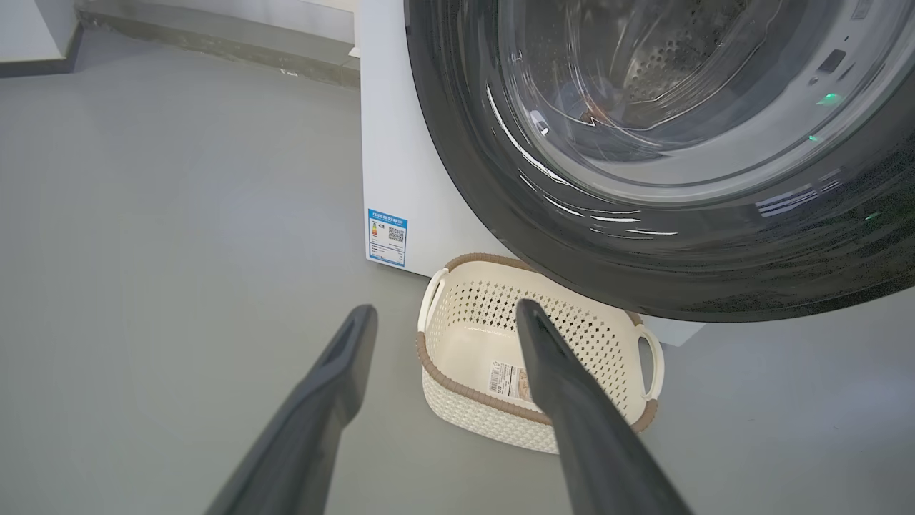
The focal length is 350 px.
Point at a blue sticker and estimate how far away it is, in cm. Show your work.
Location: (386, 226)
Edge pixels: (368, 236), (405, 239)
Size in the image = √((405 - 368)² + (239 - 236)²) = 37 px
True size ≈ 6.3 cm
Depth = focal length · true size / size in the image = 350 · 6.3 / 37 = 59.6 cm
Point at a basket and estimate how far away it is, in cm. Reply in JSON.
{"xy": [468, 347], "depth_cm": 54.6}
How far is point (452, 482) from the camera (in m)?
0.41
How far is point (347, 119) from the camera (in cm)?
102.9
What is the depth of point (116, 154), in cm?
74.7
